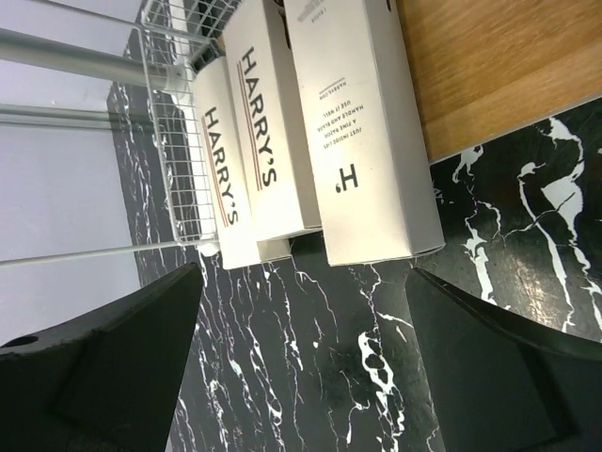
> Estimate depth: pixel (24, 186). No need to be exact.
66 cm
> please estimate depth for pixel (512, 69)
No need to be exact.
16 cm
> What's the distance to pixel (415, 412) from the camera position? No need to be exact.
24 cm
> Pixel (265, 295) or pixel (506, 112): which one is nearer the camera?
pixel (506, 112)
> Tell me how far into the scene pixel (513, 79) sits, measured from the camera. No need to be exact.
16 cm
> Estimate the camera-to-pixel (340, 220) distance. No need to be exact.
20 cm
